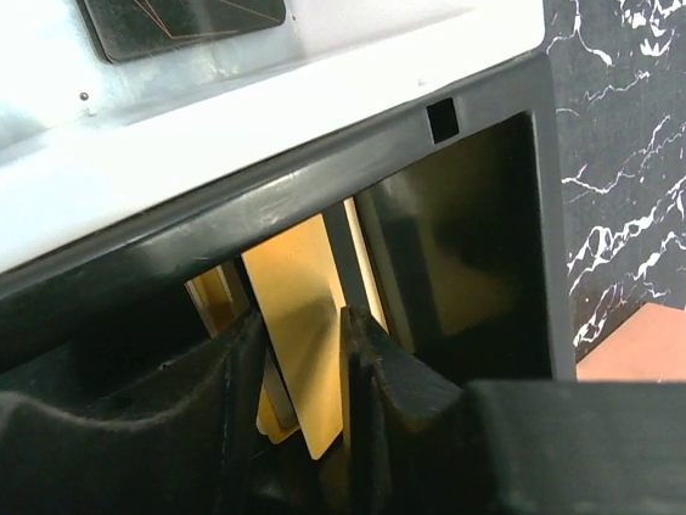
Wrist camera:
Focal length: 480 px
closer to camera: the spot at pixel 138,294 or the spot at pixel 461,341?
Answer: the spot at pixel 138,294
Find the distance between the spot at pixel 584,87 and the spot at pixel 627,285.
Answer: 0.142 metres
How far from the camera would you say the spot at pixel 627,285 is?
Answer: 0.320 metres
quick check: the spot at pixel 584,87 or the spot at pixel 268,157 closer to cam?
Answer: the spot at pixel 268,157
